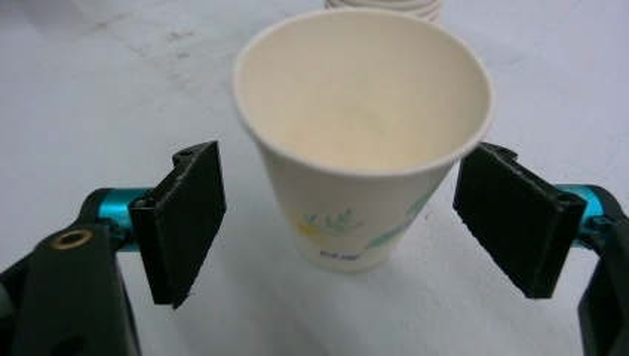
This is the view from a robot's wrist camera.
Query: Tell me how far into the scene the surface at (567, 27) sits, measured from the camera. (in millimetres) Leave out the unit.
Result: 256
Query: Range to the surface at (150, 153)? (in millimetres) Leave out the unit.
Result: 180
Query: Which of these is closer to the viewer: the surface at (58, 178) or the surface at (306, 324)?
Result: surface at (306, 324)
